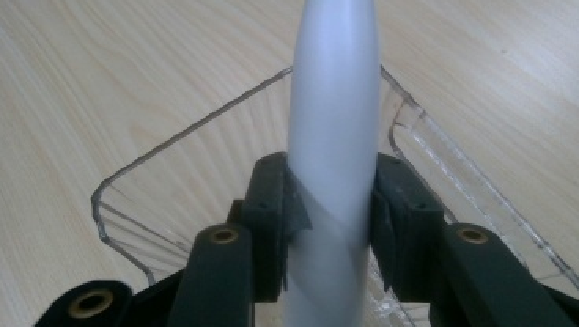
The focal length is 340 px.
Query: how far is point (x=82, y=153) from point (x=466, y=257) in real life
(1) 9.2 inches
(2) 1.3 inches
(3) 4.8 inches
(4) 2.5 inches
Result: (1)
Query: which one closer to camera, point (x=466, y=257) or point (x=82, y=153)?
(1) point (x=466, y=257)
(2) point (x=82, y=153)
Result: (1)
Query: Distance, point (x=567, y=252) to point (x=335, y=161)?
(1) 2.0 inches
(2) 3.8 inches
(3) 7.2 inches
Result: (3)
Query: distance from camera to point (x=567, y=252)?
(1) 4.0 inches
(2) 7.4 inches
(3) 2.1 inches
(4) 13.7 inches
Result: (2)
